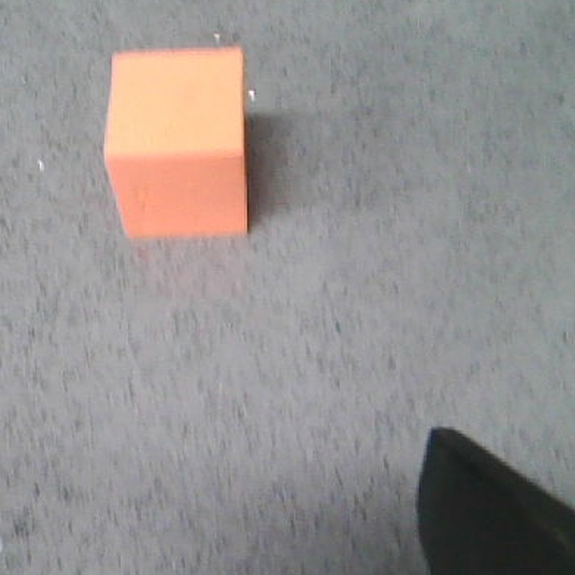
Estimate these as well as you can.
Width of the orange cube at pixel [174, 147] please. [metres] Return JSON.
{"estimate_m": 0.058}
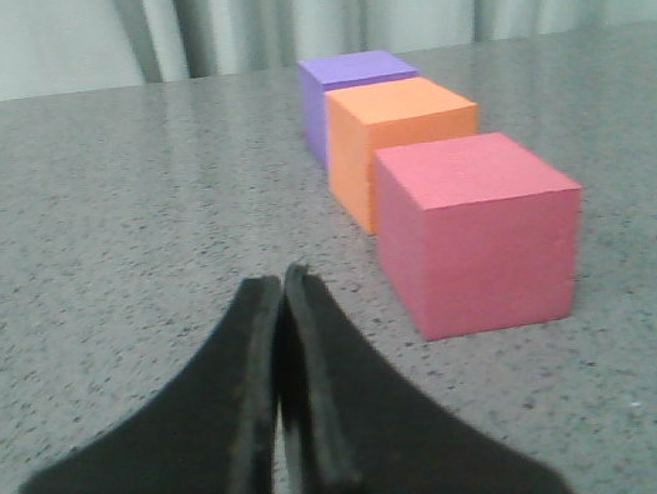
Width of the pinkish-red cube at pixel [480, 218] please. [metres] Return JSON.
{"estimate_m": 0.084}
